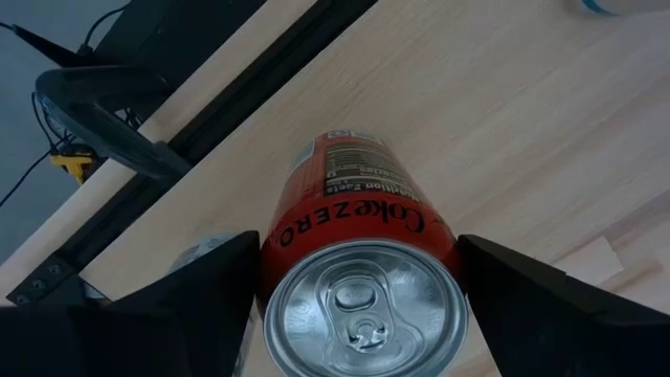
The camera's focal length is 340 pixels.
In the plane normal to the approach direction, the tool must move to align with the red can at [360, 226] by 0.004 m left and 0.017 m up.
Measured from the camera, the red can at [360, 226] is 0.087 m away.
